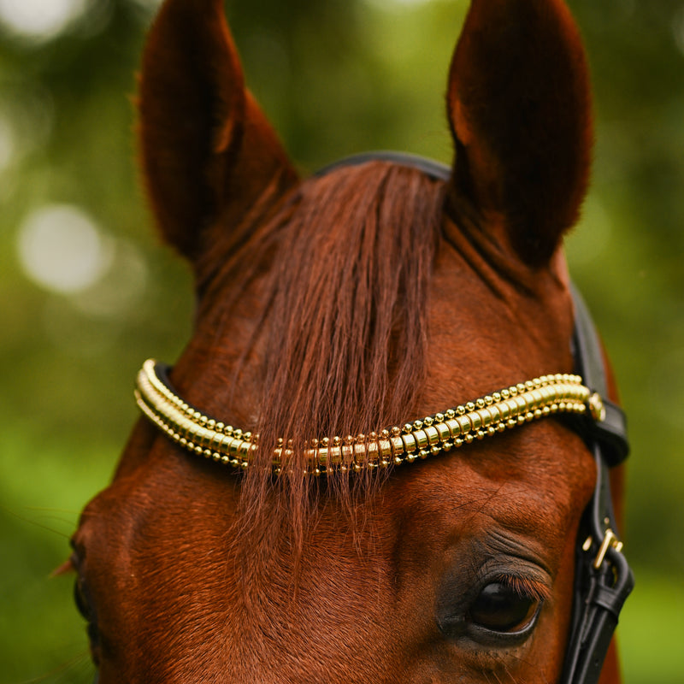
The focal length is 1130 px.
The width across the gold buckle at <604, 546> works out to 0.8 inches.
